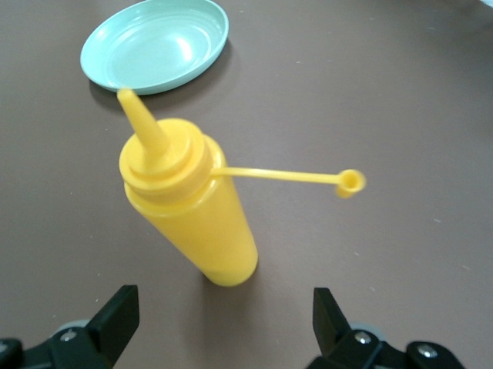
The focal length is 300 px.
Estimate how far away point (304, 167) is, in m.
0.285
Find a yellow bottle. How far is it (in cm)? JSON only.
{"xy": [168, 161], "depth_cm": 11.5}
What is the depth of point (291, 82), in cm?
34.7
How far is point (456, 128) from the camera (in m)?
0.285
